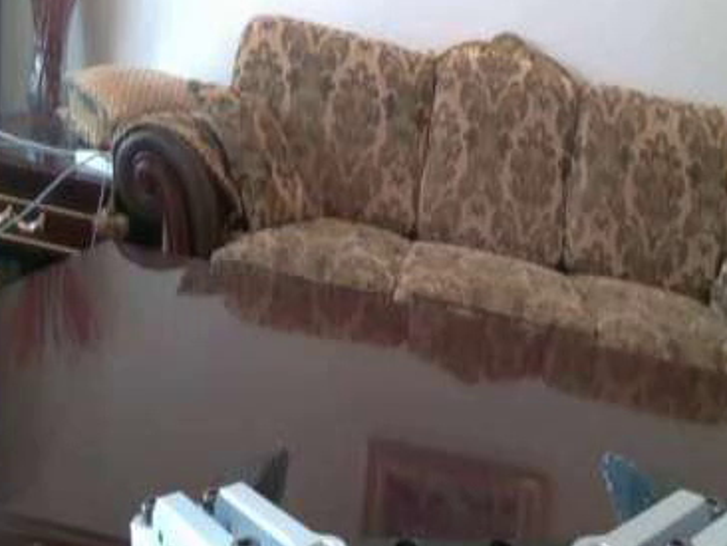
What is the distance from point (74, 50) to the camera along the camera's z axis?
111.16 inches

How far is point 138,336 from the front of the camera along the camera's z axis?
1075mm

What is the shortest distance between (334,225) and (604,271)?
96.3 cm

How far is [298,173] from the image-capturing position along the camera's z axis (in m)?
2.24

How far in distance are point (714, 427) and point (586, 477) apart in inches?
14.72

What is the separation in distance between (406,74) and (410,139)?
0.596 ft

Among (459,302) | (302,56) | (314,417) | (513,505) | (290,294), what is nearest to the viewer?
(513,505)

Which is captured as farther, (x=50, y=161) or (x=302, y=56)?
(x=302, y=56)

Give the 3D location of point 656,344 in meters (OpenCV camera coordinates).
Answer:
(0.795, 0.144, 1.706)

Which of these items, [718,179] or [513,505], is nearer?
[513,505]

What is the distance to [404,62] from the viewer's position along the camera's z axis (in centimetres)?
236.2

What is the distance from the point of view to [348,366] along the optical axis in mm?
1110

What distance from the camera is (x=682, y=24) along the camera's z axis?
2.44 metres

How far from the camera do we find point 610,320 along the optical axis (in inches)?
70.67

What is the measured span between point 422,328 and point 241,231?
0.81 meters

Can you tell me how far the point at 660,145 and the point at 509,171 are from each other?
0.53 metres

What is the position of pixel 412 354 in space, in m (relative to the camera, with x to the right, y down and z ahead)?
(0.091, 0.112, 1.201)

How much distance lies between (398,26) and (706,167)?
124.0 centimetres

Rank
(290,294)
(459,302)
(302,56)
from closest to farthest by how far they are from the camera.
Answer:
(290,294) < (459,302) < (302,56)

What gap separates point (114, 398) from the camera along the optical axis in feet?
2.92

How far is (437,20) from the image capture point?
258.5 centimetres

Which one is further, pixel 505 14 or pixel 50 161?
pixel 505 14

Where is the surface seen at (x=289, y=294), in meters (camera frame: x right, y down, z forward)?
(-0.158, 0.033, 1.398)
